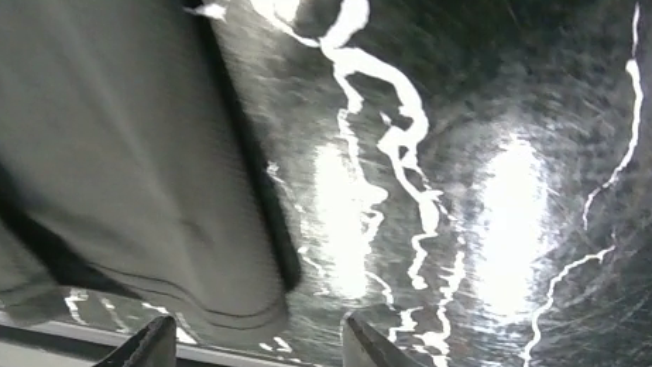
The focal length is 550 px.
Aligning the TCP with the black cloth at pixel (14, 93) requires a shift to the left.
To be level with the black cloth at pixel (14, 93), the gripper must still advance 5.7 cm.
